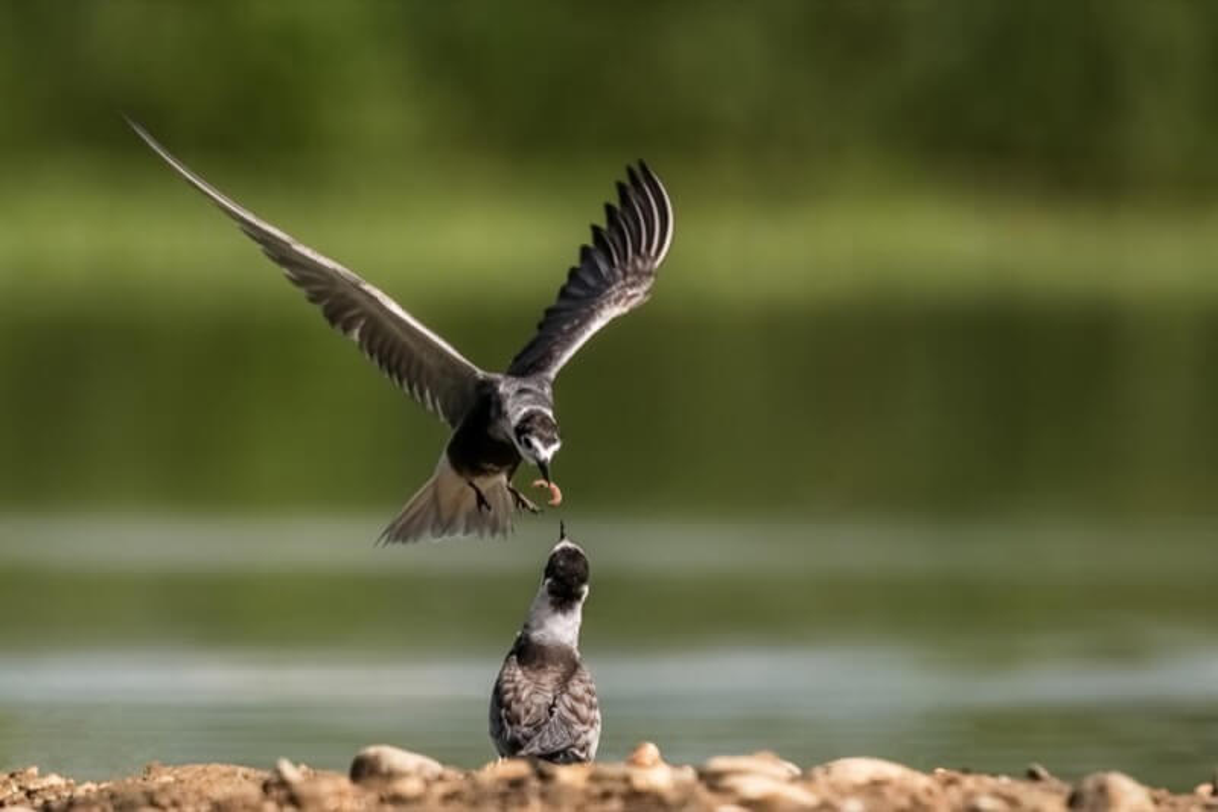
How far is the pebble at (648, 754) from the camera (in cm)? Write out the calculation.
Endpoints: (627, 759), (664, 759)
True span: about 10.8 cm
Apparent span = 664 - 627 = 37 px
Focal length: about 4060 px
Distance = focal length * true span / apparent span = 4060 * 10.8 / 37 = 1185.1 cm
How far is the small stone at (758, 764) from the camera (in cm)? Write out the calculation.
Endpoints: (703, 764), (800, 769)
True span: about 26.7 cm
Apparent span = sqrt((800 - 703)^2 + (769 - 764)^2) = 97 px
Distance = focal length * true span / apparent span = 4060 * 26.7 / 97 = 1117.5 cm
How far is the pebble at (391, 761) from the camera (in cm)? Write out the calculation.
Endpoints: (348, 770), (443, 765)
True span: about 26.5 cm
Apparent span = sqrt((443 - 348)^2 + (770 - 765)^2) = 95 px
Distance = focal length * true span / apparent span = 4060 * 26.5 / 95 = 1132.5 cm
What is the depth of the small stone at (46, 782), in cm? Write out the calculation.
Endpoints: (33, 781), (67, 782)
True span: about 10.8 cm
Apparent span = sqrt((67 - 33)^2 + (782 - 781)^2) = 34 px
Distance = focal length * true span / apparent span = 4060 * 10.8 / 34 = 1289.6 cm
